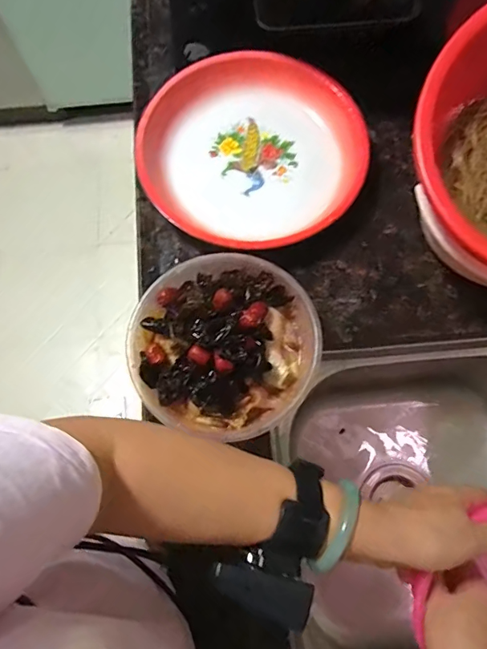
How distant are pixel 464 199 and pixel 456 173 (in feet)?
0.101

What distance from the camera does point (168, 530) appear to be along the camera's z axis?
28.2 centimetres

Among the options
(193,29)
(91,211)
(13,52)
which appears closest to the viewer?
(193,29)

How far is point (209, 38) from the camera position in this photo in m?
0.649

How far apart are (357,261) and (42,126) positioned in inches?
57.78

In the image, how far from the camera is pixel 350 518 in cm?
30.7

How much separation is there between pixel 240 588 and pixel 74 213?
5.169ft

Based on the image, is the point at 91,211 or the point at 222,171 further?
the point at 91,211

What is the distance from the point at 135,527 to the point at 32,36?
5.468 ft

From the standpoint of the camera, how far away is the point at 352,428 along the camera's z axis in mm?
673

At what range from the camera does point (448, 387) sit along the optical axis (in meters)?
0.656

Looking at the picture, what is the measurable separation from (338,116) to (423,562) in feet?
1.621

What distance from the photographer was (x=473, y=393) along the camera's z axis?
0.643 metres

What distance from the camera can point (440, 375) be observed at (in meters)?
0.644

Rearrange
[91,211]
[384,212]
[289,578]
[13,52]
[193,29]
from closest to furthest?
[289,578] → [384,212] → [193,29] → [13,52] → [91,211]

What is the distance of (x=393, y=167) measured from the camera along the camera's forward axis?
22.85 inches

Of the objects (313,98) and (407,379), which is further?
(407,379)

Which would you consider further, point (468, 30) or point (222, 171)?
point (222, 171)

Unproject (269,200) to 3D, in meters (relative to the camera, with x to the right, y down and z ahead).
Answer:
(0.032, -0.154, 0.569)

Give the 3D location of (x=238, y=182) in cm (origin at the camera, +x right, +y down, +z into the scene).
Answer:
(-0.6, -17.7, 57.0)

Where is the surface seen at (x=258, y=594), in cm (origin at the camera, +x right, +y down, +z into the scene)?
(1.0, 18.2, 30.6)

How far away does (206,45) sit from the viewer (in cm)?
64.7

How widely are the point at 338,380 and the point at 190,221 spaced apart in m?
0.295
